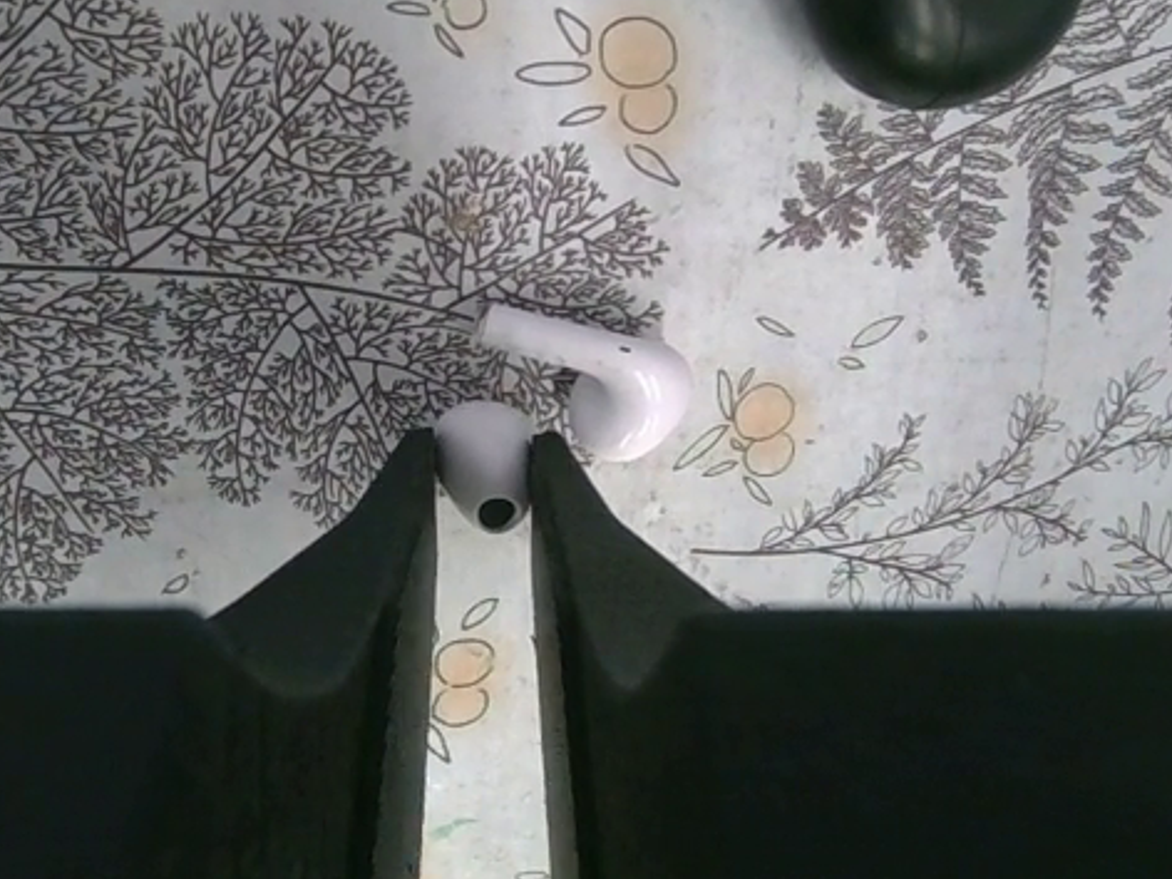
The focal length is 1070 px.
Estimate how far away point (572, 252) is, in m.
0.15
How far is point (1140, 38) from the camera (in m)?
0.16
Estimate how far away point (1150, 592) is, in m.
0.20
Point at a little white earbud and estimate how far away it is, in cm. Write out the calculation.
Location: (482, 433)
Opposite edges: (484, 403), (484, 527)
Span in pixels = 527 - 403 = 124 px
Actual span ≈ 1.7 cm
Distance from the camera = focal length * actual span / span in pixels = 1070 * 1.7 / 124 = 14.7 cm
